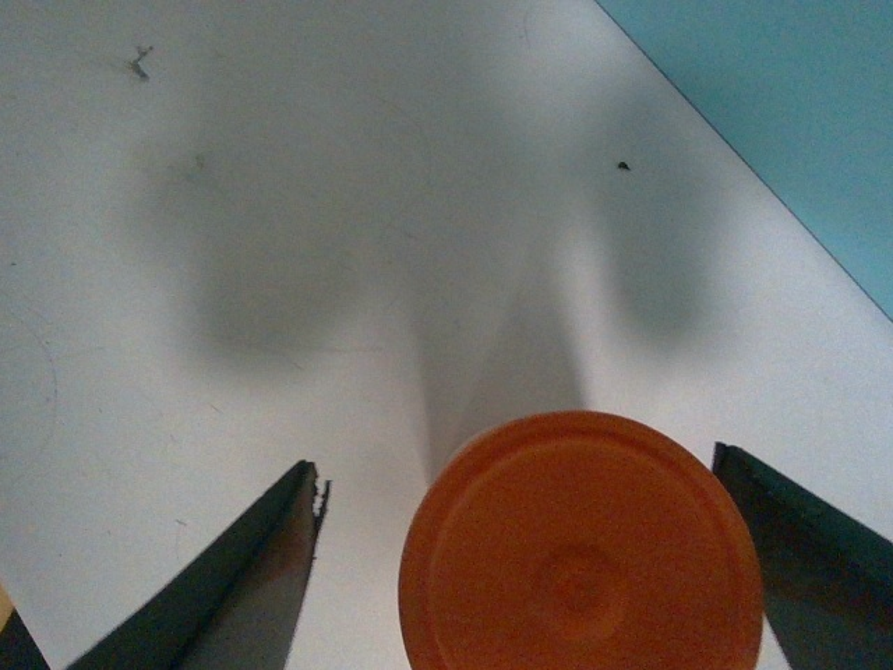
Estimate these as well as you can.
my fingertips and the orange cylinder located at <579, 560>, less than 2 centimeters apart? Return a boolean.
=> false
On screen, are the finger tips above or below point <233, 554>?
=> above
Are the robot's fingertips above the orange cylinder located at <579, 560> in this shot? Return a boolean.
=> true
